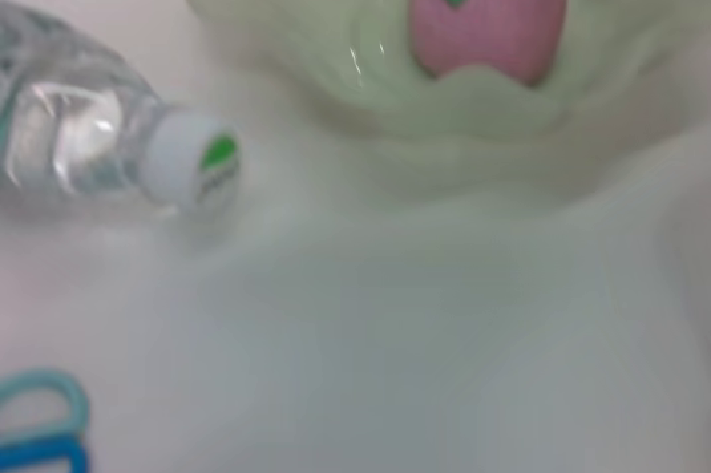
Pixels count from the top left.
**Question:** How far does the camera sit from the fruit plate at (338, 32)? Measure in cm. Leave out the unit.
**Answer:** 35.7

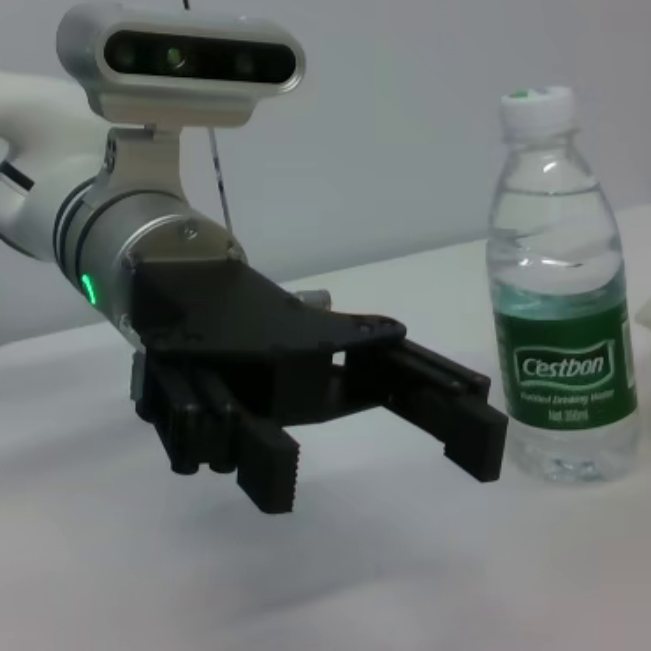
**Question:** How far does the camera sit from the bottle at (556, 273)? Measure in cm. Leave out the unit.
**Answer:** 46.5

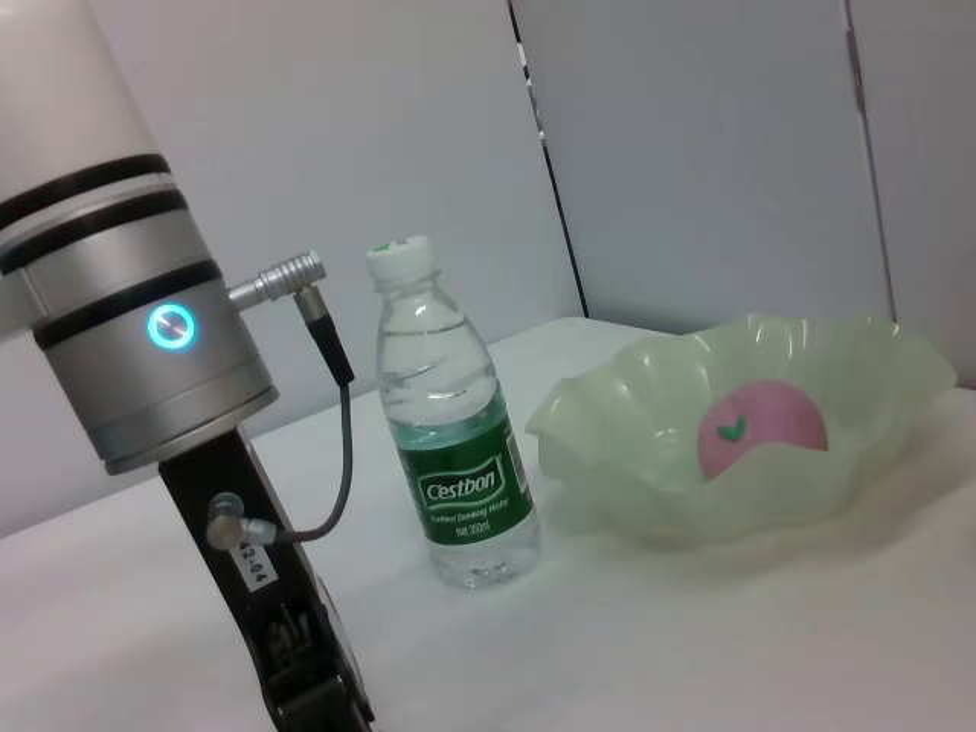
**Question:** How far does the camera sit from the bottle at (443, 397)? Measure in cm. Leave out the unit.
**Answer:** 44.1

